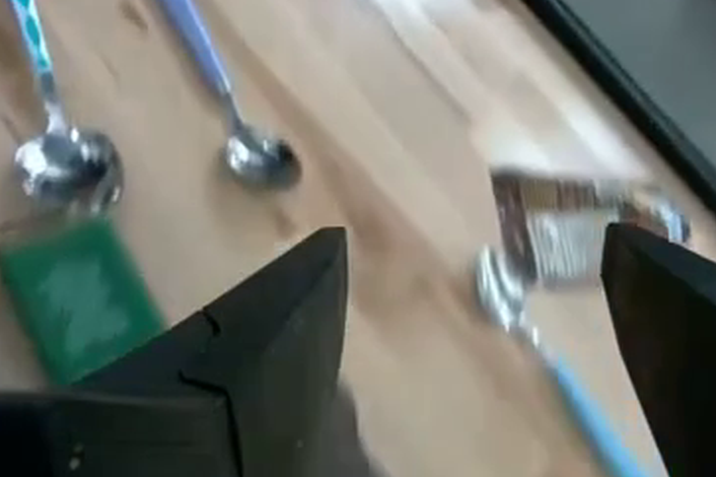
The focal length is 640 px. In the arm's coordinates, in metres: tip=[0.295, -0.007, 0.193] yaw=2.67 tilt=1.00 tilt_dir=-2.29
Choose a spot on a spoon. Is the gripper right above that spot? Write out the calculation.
Spoon: at (263, 162)
Where the gripper would land: (270, 456)
Error right in the picture ≈ -0.025 m
Error up in the picture ≈ 0.142 m
Picture right, in the arm's axes = (cos(yaw), sin(yaw)) = (cos(2.67), sin(2.67)) = (-0.891, 0.454)
Picture up, in the arm's axes = (-sin(yaw), cos(yaw)) = (-0.454, -0.891)
Move = error right × picture right + error up × picture up = -0.025 × (-0.891, 0.454) + 0.142 × (-0.454, -0.891) = (-0.042, -0.138) m
Target = tip + move = (0.295, -0.007) + (-0.042, -0.138) = (0.253, -0.145) m
Distance to move = √((-0.042)² + (-0.138)²) = 0.144 m
Lined up (within 0.02 m)? 0.144 ≥ 0.02, so no
